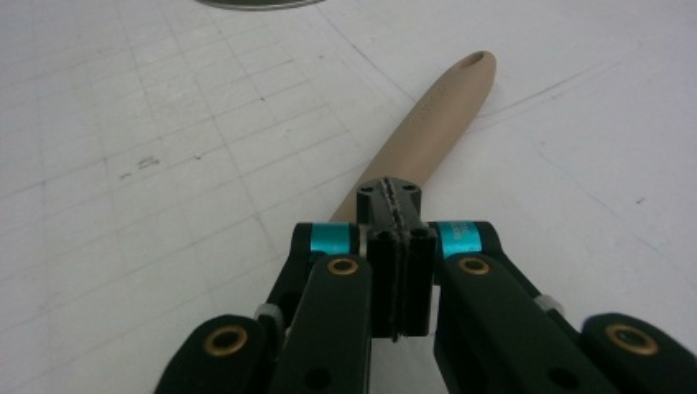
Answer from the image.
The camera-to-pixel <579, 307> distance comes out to 10.4 cm.
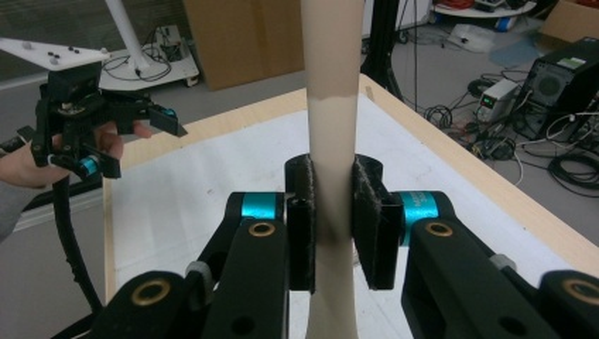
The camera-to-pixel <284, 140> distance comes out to 56.2 cm.
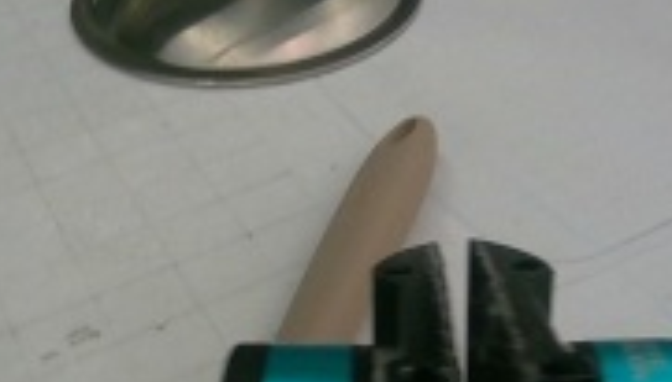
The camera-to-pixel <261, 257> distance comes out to 23.5 cm.
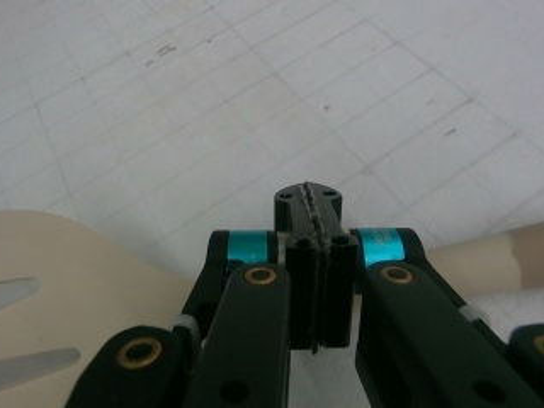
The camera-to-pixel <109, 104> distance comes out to 15.9 cm.
